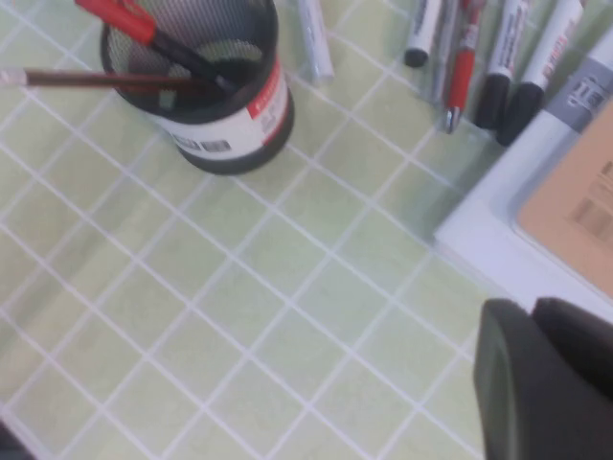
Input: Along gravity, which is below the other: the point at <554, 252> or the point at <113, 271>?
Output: point at <113, 271>
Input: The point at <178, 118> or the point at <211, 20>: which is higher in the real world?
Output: point at <178, 118>
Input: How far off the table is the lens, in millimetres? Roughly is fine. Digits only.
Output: 349
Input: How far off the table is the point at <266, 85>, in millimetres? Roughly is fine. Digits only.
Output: 75
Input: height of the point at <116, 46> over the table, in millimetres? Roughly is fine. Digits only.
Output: 95
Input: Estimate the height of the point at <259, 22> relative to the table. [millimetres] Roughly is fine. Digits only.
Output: 67
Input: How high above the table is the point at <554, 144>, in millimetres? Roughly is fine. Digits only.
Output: 23
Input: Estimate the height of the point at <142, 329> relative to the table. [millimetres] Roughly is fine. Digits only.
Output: 0
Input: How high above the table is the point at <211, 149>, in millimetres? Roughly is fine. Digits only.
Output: 45
